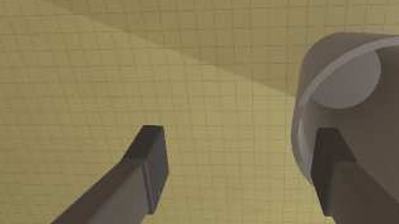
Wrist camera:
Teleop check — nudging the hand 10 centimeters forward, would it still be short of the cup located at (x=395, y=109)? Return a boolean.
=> false
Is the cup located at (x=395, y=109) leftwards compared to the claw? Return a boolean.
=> false
